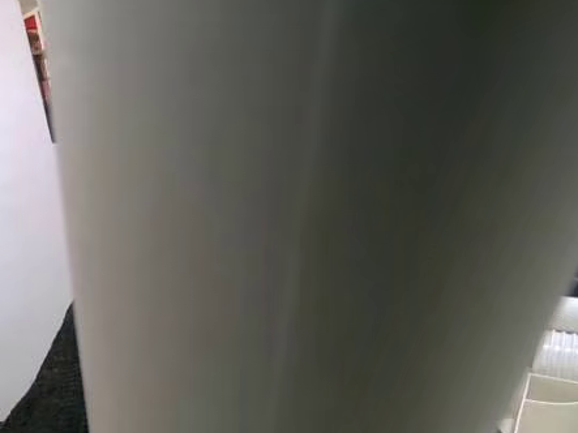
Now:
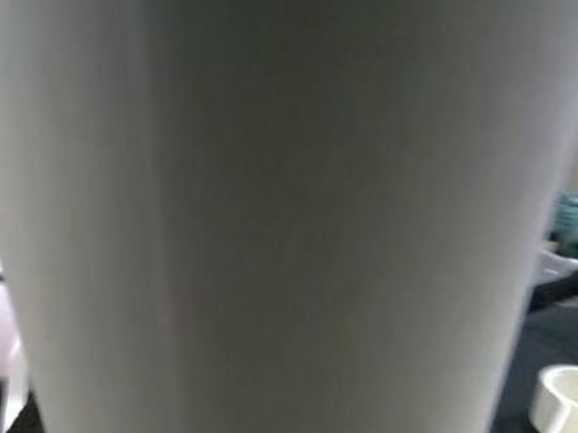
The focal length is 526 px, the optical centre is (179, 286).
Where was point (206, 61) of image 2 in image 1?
out of view
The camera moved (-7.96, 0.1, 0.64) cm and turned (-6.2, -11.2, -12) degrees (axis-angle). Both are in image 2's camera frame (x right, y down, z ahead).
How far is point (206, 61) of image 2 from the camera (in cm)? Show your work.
Match in image 1: out of view, so can't triangulate
Estimated depth: about 4.5 cm
